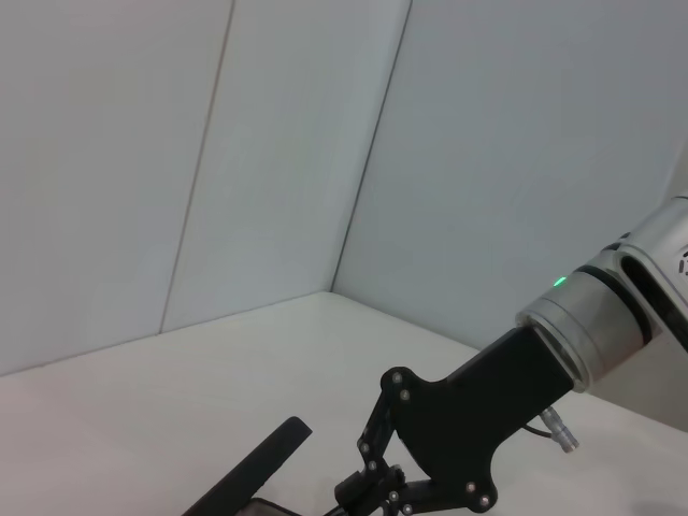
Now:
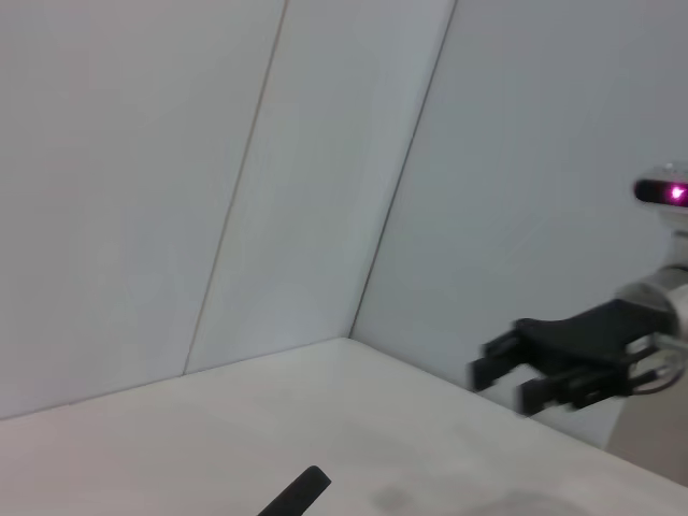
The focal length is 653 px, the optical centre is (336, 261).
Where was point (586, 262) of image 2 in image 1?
[567, 206]
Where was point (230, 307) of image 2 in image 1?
[205, 263]
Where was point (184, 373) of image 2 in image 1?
[160, 331]
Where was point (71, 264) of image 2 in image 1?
[31, 220]
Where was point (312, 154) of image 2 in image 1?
[284, 101]
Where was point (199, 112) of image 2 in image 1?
[160, 54]
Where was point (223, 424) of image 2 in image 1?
[202, 381]
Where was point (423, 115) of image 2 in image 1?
[398, 60]
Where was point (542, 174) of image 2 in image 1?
[522, 117]
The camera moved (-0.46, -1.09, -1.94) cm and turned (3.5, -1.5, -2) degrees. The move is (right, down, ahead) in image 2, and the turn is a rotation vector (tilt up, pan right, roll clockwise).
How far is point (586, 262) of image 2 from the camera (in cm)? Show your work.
Match in image 1: (567, 206)
Lens distortion: small
Corrected for the turn = (567, 206) rotated by (-3.5, 1.5, 2) degrees = (587, 254)
Parallax in y = 254 - 262 = -8 px, too small to triangulate
Depth by eye ≈ 86.6 cm
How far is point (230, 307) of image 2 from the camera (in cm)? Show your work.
Match in image 1: (205, 263)
Lens distortion: small
Corrected for the turn = (205, 263) rotated by (-3.5, 1.5, 2) degrees = (222, 299)
Parallax in x = 222 - 230 = -8 px, too small to triangulate
Depth by eye ≈ 71.3 cm
